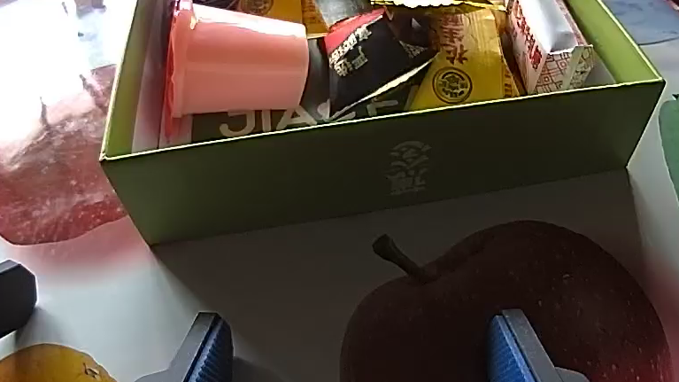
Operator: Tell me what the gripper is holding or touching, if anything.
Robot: The gripper isn't holding anything; its jaws are open and empty.
Operator: The green box at (385, 175) and the pink jelly cup at (230, 64): distance, in inches? Answer in JSON.
Robot: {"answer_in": 2.2}
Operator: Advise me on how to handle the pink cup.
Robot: Grip it gently around its sides so that the thin plastic doesn't get crushed.
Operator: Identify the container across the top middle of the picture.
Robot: It is an open green box filled with small wrapped packets and a cup.
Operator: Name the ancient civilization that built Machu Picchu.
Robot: Machu Picchu was built by the Inca civilization.
Operator: 3 inches of clearance, enough for the pink jelly cup at (230, 64)? Answer in JSON.
Robot: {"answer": true}
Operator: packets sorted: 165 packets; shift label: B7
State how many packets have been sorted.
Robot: 165 packets
